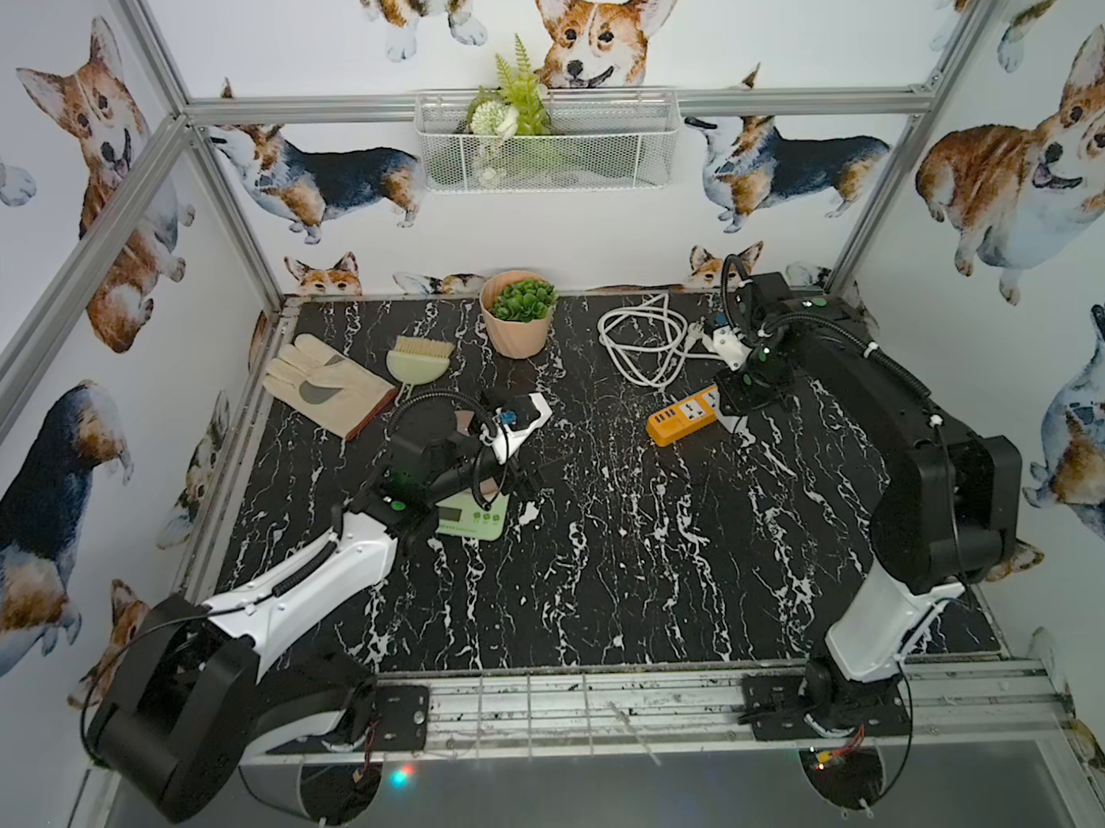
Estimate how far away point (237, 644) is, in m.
0.430
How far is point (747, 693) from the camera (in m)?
0.765
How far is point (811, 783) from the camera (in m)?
0.709
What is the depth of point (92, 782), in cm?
71.8
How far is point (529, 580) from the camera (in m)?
0.870
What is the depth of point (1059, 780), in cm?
71.4
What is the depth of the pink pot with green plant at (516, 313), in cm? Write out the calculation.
Endpoints: (482, 313), (551, 313)
Physical span ≈ 12.3 cm
Apparent span = 551 - 482 = 69 px
Focal length ≈ 590 px
Depth = focal length · physical span / apparent span = 590 · 12.3 / 69 = 105.2 cm
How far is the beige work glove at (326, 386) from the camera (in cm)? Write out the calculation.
Endpoints: (308, 415), (343, 358)
Physical span ≈ 12.4 cm
Apparent span = √((343 - 308)² + (415 - 358)²) = 67 px
Depth = focal length · physical span / apparent span = 590 · 12.4 / 67 = 109.2 cm
